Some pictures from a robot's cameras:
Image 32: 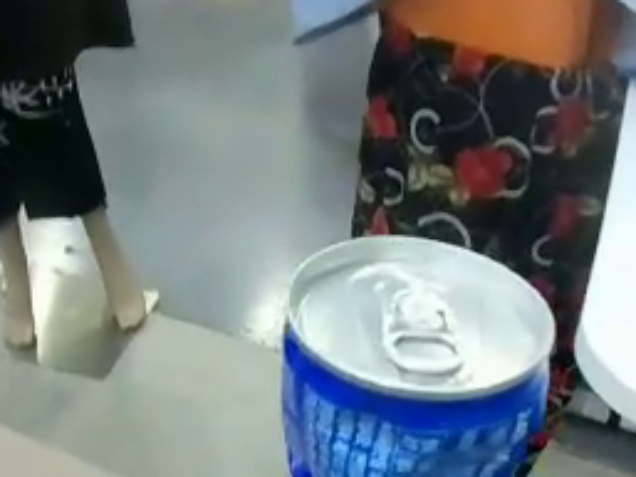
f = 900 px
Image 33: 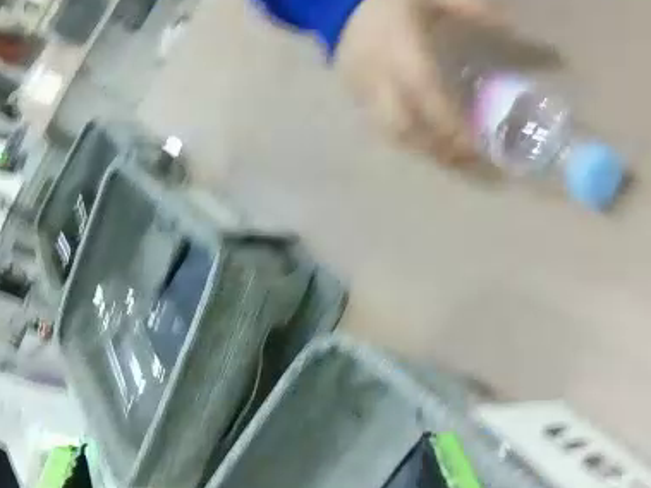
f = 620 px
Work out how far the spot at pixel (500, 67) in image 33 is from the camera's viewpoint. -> roughly 44 cm
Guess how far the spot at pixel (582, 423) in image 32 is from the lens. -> roughly 164 cm
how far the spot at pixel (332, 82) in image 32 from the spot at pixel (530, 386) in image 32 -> roughly 289 cm
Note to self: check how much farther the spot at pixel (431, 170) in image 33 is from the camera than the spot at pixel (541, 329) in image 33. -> roughly 12 cm
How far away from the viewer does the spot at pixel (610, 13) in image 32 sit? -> roughly 64 cm
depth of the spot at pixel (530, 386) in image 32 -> roughly 16 cm
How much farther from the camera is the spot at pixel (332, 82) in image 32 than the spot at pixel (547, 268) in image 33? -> 265 cm
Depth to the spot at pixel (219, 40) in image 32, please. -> roughly 330 cm
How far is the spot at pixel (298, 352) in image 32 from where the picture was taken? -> roughly 16 cm
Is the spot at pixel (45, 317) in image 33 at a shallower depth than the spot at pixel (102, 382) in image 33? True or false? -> false
